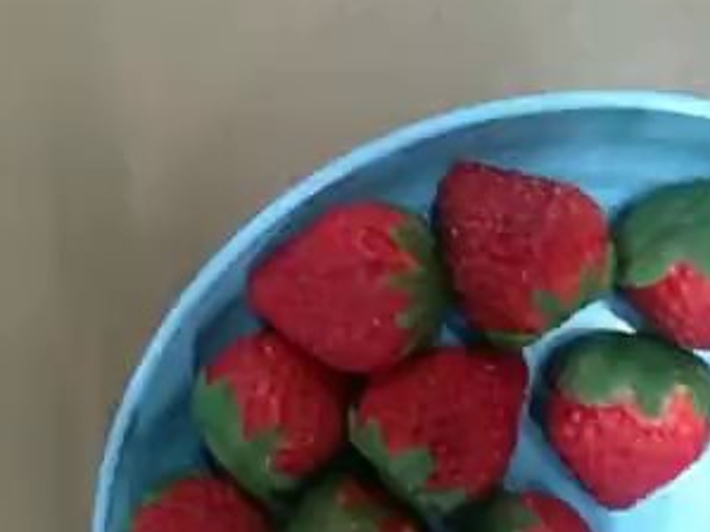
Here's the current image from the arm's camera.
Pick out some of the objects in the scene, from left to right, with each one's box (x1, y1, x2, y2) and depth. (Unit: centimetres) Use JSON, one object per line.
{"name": "red strawberry", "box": [192, 330, 347, 496], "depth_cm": 17.1}
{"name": "red strawberry", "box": [247, 202, 446, 373], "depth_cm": 16.5}
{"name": "red strawberry", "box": [349, 347, 527, 511], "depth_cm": 16.9}
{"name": "red strawberry", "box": [435, 162, 610, 347], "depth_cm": 16.2}

